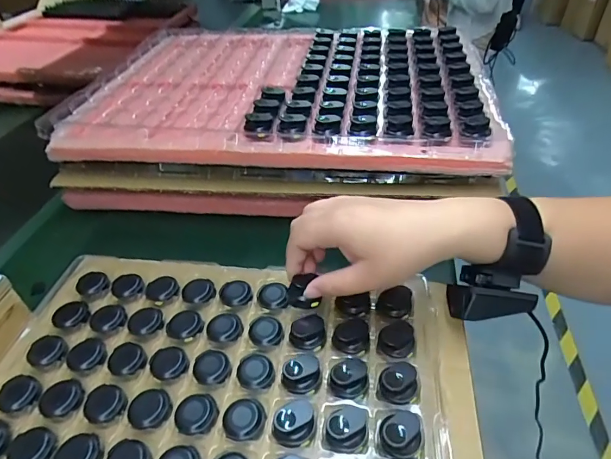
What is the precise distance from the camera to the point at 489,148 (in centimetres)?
38.8

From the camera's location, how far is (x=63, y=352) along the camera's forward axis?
347 mm

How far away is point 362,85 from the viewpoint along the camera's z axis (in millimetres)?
493

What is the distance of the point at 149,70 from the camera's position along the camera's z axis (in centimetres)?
58.8

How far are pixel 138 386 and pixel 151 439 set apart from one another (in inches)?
1.81

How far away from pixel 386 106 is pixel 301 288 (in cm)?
23.6

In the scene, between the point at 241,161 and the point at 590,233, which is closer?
the point at 590,233

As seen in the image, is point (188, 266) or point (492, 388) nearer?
point (188, 266)

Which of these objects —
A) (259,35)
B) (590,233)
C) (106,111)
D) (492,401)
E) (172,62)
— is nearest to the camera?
(590,233)

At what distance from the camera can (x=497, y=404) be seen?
1047 millimetres

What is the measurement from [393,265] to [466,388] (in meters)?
0.116

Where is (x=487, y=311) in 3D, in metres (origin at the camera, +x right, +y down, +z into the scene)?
(0.146, 0.066, 0.328)

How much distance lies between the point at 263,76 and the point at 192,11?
650 mm

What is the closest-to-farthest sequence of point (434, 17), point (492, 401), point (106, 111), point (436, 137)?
point (436, 137)
point (106, 111)
point (492, 401)
point (434, 17)

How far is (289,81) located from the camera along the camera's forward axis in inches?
21.44

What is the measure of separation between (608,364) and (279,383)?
44.77 inches

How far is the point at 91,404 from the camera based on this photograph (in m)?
0.310

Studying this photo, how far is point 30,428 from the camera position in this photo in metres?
0.299

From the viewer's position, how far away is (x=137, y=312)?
37.6 centimetres

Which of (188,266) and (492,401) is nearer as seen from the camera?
(188,266)

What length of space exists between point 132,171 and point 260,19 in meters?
0.763

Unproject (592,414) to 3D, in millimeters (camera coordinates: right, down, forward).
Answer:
(708, 457, 1012)

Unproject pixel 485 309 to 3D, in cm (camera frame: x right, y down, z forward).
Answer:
(14.4, 6.3, 32.7)
